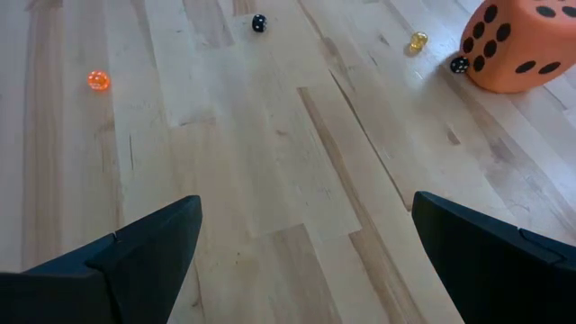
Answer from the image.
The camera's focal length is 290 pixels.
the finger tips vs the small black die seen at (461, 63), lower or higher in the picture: lower
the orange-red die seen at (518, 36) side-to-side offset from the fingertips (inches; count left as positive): -8.1
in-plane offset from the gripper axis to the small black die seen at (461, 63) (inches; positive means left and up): (-7.2, 1.7)
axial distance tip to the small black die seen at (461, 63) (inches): 9.6
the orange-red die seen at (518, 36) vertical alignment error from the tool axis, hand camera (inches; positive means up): 2.7
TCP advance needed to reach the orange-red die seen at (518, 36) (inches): 7.7
